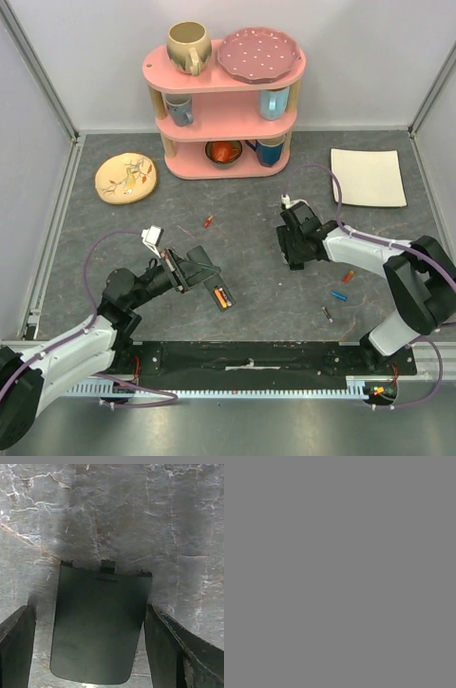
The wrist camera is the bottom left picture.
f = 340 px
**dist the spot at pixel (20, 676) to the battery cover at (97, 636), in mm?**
Approximately 42mm.

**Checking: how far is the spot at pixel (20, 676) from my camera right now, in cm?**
That's 11.5cm.

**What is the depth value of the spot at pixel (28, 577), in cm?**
Estimated at 14.4cm.

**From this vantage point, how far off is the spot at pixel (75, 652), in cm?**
I'd say 15.2cm.

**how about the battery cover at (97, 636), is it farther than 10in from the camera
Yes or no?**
no

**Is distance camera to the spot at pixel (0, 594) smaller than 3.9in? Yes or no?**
no

